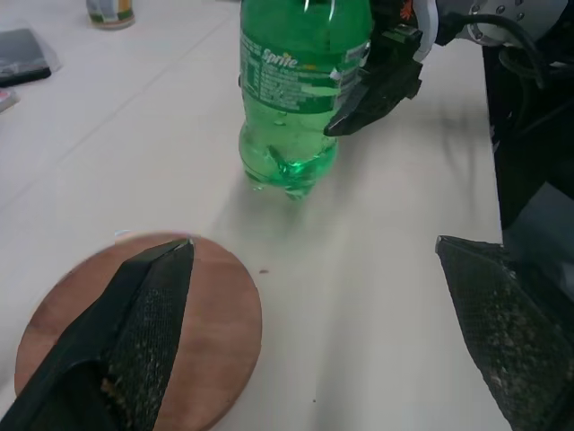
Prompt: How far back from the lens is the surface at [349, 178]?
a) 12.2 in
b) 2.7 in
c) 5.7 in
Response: a

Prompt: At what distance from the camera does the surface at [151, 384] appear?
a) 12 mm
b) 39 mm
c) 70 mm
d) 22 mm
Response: c

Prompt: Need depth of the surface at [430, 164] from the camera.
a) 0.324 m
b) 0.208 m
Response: a

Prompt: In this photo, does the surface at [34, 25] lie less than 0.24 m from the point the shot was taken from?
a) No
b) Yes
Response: a

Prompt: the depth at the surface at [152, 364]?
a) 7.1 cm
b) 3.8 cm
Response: a

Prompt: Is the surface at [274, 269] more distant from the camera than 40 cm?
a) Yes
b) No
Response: b

